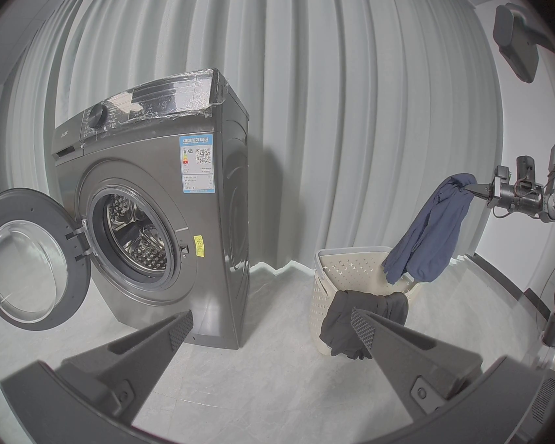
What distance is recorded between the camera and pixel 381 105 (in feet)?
2.406

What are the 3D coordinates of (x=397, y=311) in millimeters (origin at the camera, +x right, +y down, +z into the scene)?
(373, 272, 419)

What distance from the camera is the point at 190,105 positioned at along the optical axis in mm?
239

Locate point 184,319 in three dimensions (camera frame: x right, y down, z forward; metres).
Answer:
(-0.056, 0.059, 0.084)

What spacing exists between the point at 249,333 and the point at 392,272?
59.4 cm

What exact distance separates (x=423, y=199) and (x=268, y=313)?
120.9cm

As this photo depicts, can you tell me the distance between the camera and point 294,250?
1.068 meters

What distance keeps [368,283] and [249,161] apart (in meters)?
0.809

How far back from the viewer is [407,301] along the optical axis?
42.1 centimetres

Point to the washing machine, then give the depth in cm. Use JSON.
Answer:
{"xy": [170, 205], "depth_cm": 32.3}

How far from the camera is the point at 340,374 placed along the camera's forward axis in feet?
1.511

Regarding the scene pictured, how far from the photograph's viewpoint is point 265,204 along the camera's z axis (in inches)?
35.77

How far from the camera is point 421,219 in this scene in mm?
388

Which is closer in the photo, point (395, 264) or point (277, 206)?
point (395, 264)

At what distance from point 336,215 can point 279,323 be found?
2.135ft

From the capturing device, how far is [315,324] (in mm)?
580

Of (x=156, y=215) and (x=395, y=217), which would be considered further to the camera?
(x=395, y=217)

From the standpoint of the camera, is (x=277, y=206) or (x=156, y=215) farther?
(x=277, y=206)
